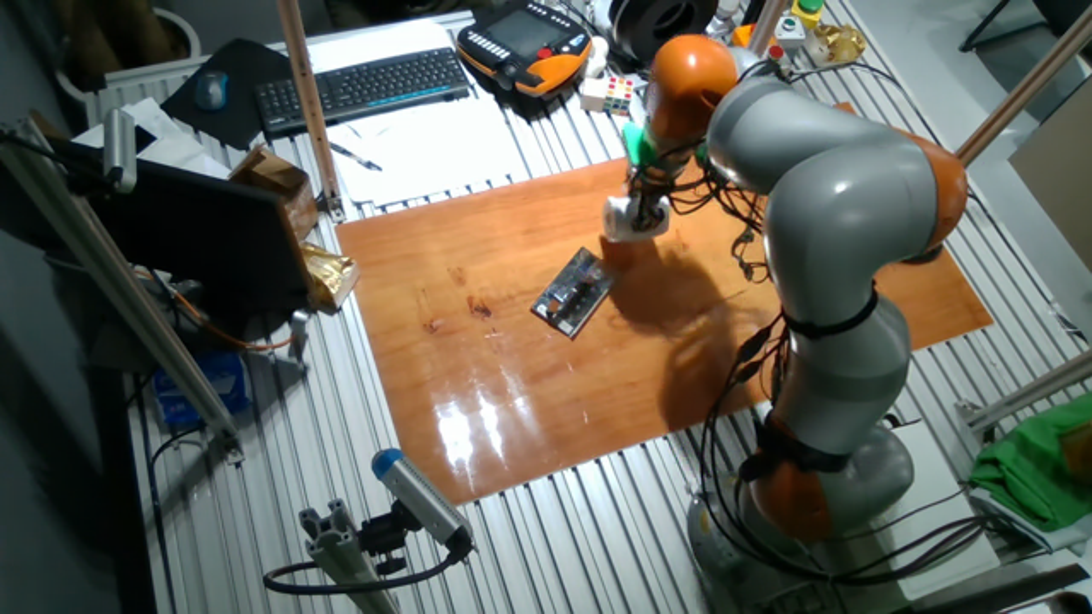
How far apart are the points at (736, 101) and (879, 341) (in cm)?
34.1
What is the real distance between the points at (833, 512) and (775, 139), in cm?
45.8
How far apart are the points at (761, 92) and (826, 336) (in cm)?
31.3
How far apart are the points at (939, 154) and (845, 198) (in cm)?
13.2
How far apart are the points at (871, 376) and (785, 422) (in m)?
0.124
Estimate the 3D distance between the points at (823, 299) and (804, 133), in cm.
21.0
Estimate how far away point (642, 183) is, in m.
1.325
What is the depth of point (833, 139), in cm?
88.3
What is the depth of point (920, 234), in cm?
79.0
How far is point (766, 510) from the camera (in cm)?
97.4
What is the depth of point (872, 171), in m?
0.780
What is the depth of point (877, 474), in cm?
97.3
